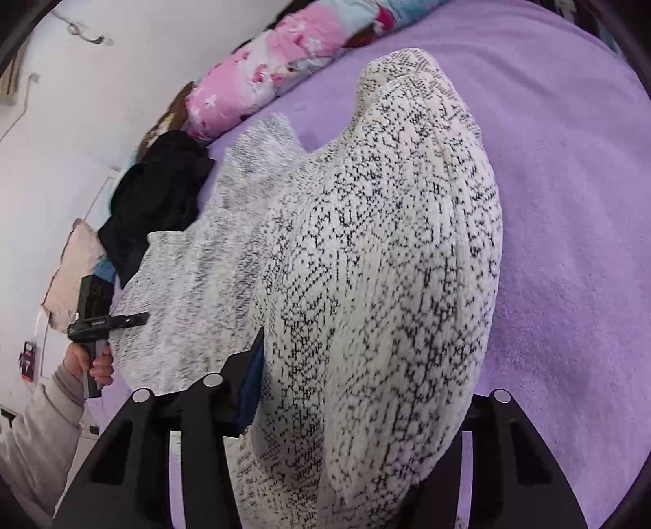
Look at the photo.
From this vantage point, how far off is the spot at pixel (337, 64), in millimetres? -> Approximately 429mm.
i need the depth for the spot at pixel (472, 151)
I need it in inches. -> Approximately 2.5in.
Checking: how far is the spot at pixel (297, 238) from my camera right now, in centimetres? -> Approximately 9.3cm.
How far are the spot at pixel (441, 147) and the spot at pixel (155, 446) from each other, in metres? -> Approximately 0.127m.
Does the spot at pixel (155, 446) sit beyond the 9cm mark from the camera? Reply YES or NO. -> NO.
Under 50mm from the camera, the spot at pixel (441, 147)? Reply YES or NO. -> NO.
